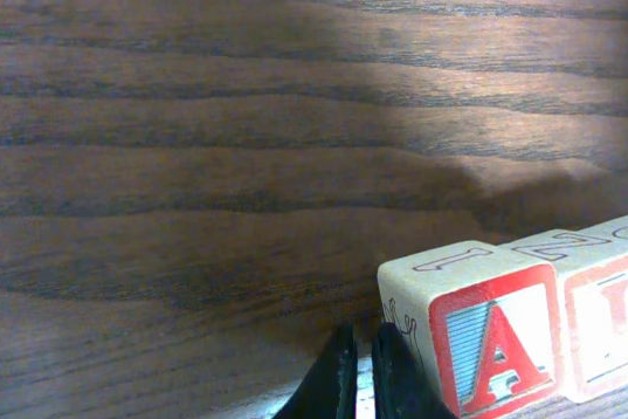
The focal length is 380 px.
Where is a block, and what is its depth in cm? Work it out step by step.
Pixel: (467, 292)
Endpoints: (410, 345), (558, 313)
Size in pixels = sqrt((558 - 410)^2 + (345 - 313)^2) = 151 px
True size: about 3.1 cm
Depth = focal length * true size / size in pixels = 380 * 3.1 / 151 = 7.8 cm
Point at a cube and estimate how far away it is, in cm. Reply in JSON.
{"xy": [612, 279], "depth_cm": 8.2}
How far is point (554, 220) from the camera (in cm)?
11.3
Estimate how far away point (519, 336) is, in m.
0.076
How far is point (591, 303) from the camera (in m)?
0.081
